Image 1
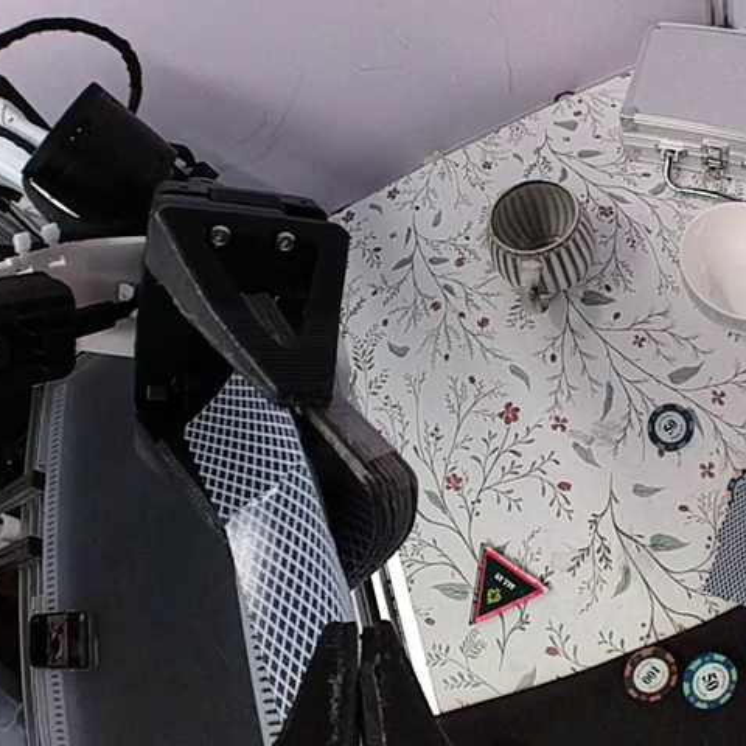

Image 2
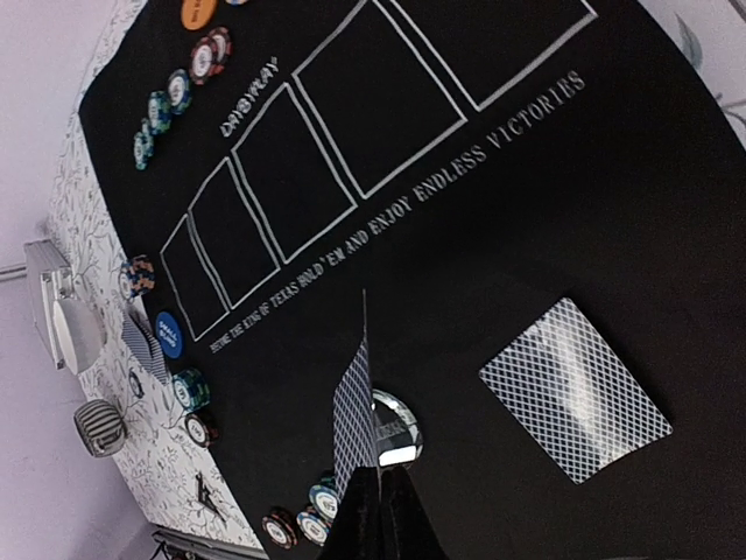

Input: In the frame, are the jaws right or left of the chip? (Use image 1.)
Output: Left
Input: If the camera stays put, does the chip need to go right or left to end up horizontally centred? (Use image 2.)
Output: Right
